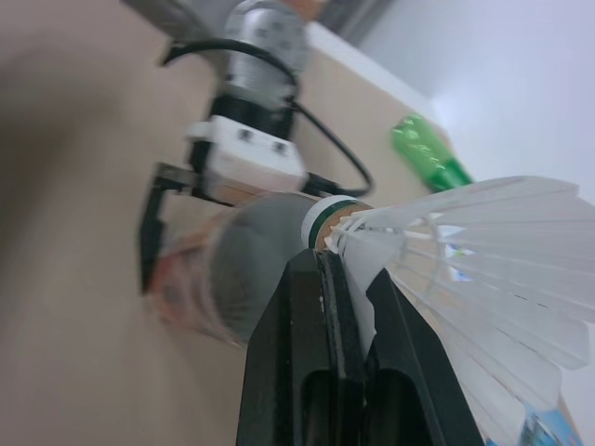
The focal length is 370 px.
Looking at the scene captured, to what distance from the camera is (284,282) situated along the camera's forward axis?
7.5 centimetres

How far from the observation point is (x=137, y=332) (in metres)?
0.222

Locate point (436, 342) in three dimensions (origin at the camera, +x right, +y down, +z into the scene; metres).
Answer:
(0.025, 0.021, 0.065)

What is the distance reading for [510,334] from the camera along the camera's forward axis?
0.114 m

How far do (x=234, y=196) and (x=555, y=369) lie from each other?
0.140 meters

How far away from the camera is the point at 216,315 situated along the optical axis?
121 mm

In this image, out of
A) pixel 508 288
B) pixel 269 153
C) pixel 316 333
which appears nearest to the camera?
pixel 316 333

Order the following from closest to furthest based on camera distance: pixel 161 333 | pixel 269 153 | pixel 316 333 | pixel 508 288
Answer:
pixel 316 333 → pixel 508 288 → pixel 269 153 → pixel 161 333

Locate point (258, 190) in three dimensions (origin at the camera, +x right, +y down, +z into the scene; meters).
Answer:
(-0.019, -0.016, 0.173)

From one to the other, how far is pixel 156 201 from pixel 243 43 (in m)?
0.110

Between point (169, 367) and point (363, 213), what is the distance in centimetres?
18.3

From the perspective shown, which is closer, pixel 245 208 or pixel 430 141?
pixel 245 208

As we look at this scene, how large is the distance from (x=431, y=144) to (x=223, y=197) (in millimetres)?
464

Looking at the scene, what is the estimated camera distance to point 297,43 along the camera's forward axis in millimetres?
236

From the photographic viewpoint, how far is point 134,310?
0.228 meters

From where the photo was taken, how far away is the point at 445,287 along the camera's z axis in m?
0.115

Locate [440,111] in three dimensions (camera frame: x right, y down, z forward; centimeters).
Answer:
(31.1, -25.0, 80.0)

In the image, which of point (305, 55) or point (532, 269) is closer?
point (532, 269)

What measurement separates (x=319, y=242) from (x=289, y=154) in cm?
8.6

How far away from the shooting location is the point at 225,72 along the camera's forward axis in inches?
9.08

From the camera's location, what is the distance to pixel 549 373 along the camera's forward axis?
0.363 feet

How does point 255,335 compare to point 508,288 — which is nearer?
point 255,335
